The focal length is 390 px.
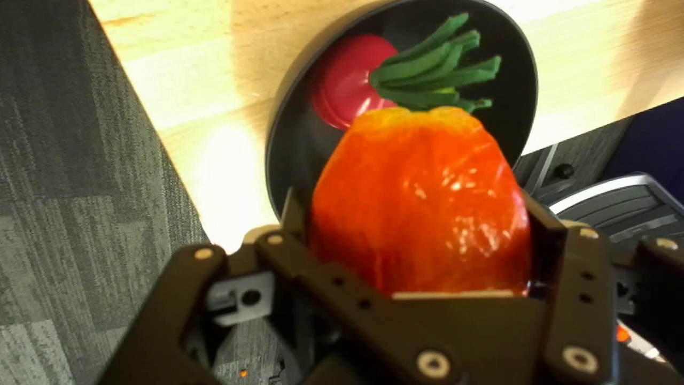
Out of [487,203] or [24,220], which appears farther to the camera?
[24,220]

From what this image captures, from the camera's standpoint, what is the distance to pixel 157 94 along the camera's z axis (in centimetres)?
22.3

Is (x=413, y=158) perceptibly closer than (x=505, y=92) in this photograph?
Yes

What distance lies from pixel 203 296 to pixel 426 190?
6.8 cm

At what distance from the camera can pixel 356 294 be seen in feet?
0.277

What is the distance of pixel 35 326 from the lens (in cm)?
116.9

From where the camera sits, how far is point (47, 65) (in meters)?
0.828

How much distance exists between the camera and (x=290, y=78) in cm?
20.3

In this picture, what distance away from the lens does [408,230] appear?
0.382 feet

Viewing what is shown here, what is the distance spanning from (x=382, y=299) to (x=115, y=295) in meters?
1.338

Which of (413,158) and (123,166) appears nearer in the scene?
(413,158)

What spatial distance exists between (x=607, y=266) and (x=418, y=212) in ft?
0.159

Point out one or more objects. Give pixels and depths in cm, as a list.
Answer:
- radish [350,80]: 22.8 cm

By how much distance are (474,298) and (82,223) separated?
1.196m

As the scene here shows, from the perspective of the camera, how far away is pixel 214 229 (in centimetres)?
28.4

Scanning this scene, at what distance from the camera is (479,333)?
3.25 inches

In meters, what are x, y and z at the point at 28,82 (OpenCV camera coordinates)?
(-0.666, -0.238, 0.831)

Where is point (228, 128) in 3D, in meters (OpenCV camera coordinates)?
(-0.072, -0.041, 0.248)
